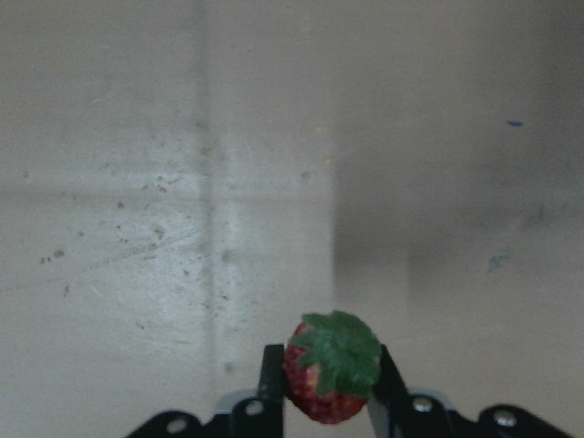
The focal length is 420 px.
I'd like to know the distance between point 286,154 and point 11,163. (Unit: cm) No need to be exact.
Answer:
13 cm.
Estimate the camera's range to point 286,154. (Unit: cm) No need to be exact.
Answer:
18 cm.
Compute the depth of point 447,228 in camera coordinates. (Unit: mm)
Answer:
182 mm.
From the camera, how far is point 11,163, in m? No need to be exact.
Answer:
0.19 m.
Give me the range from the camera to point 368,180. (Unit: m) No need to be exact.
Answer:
0.18 m.
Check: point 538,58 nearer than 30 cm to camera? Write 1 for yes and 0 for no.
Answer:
1
